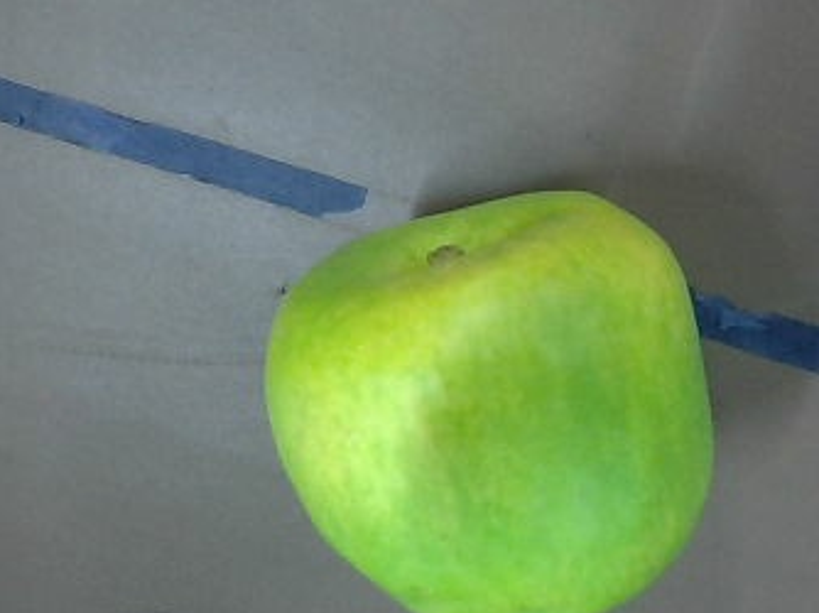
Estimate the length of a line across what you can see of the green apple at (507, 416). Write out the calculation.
Physical size ≈ 7.5 cm
Edge pixels: (283, 462), (704, 377)
Size in the image = √((704 − 283)² + (462 − 377)²) = 429 px
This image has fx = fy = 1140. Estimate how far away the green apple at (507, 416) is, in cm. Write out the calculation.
Depth = focal length × physical size ÷ size in the image = 1140 × 7.5 ÷ 429 = 19.9 cm
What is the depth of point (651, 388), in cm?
18.9
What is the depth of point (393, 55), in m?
0.24
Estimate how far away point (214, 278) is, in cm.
26.3
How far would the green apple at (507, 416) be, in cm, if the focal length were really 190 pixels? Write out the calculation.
Depth = focal length × physical size ÷ size in the image = 190 × 7.5 ÷ 429 = 3.3 cm
